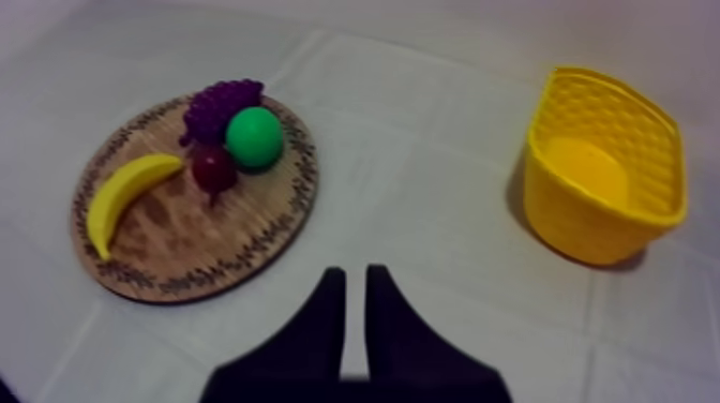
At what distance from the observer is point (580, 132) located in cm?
49.1

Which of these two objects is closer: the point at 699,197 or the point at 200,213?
the point at 200,213

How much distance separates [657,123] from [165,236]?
575 millimetres

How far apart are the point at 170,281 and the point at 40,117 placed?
43.9cm

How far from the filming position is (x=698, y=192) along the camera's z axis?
470 millimetres

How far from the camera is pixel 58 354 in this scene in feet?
1.01

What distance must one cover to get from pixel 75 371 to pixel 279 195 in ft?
0.92

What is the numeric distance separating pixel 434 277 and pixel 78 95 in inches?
24.06

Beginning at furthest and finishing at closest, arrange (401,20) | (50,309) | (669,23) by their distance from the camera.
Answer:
(401,20) > (669,23) > (50,309)

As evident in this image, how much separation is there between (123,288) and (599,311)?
47.1cm

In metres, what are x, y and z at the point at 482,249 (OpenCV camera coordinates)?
(0.110, 0.046, 0.406)

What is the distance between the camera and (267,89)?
54.2 centimetres

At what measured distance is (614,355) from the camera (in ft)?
1.10

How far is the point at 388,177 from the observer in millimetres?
456

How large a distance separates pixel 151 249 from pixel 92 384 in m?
0.15

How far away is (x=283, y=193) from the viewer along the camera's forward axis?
1.397 feet

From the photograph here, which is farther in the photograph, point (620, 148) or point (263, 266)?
point (620, 148)

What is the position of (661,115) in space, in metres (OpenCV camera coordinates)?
(0.348, -0.106, 0.405)

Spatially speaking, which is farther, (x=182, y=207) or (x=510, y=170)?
(x=510, y=170)

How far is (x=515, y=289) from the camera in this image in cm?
37.9

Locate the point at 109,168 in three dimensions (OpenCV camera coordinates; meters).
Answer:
(-0.324, -0.042, 0.440)

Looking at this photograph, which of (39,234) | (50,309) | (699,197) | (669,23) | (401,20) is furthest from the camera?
(401,20)

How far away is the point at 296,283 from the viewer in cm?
37.5
